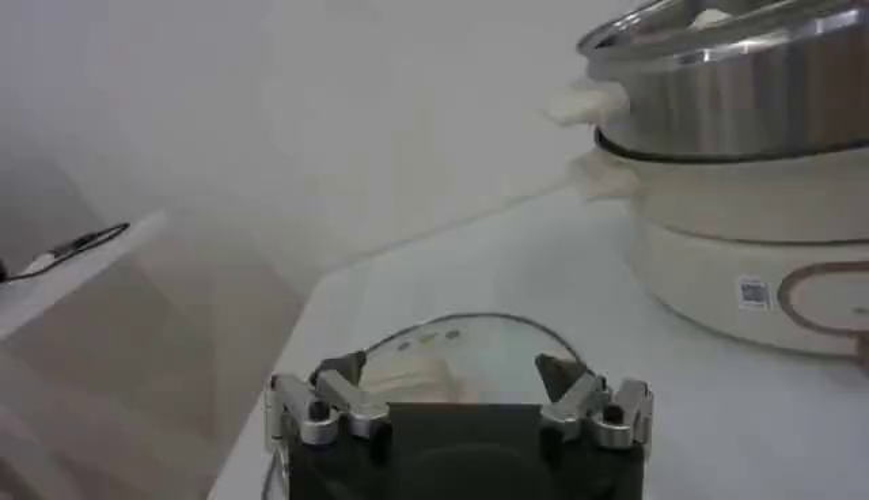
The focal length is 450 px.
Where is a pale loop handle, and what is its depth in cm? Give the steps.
Pixel: (592, 101)
Opposite edges: (550, 103), (627, 100)
Span in pixels = sqrt((627 - 550)**2 + (103 - 100)**2) = 77 px
Actual span ~ 5.2 cm
Distance from the camera = focal length * actual span / span in pixels = 450 * 5.2 / 77 = 30.4 cm
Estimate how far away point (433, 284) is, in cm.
58.8
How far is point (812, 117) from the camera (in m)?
0.21
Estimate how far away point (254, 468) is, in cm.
40.6
